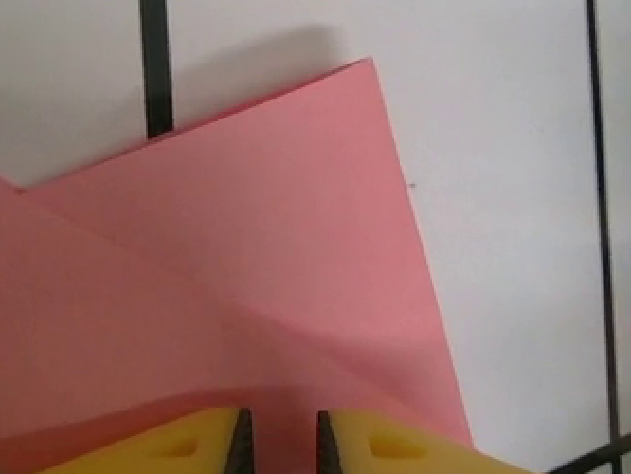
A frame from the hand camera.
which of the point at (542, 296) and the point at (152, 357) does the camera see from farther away the point at (542, 296)
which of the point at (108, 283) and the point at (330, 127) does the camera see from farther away the point at (330, 127)
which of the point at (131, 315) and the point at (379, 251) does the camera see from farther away the point at (379, 251)
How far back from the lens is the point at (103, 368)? 0.086 meters
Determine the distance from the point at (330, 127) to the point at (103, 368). 0.045 meters
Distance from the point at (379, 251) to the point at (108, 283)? 0.043 meters
